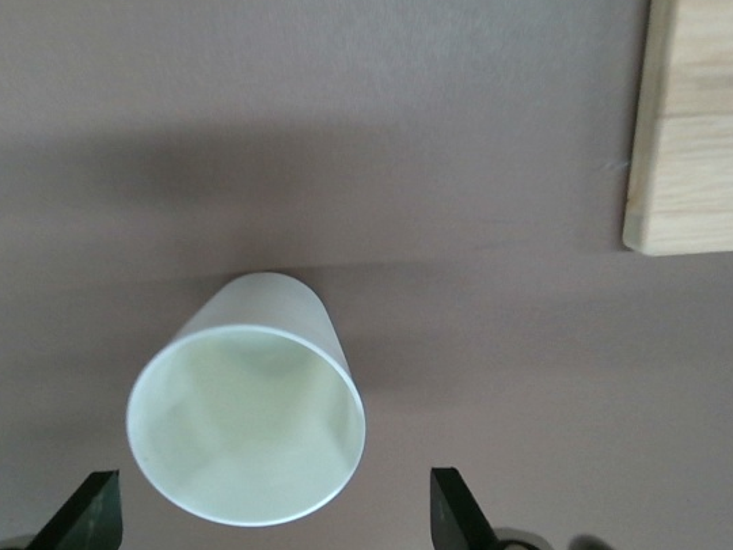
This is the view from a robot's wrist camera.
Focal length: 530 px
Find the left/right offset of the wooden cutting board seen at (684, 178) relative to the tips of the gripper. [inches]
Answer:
right: 6.2 in
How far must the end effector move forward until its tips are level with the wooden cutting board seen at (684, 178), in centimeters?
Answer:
4.9 cm
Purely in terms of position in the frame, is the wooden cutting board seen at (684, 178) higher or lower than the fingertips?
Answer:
higher
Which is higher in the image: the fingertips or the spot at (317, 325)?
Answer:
the spot at (317, 325)
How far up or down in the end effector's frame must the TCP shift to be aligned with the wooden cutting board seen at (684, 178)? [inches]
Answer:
up: 3.8 in
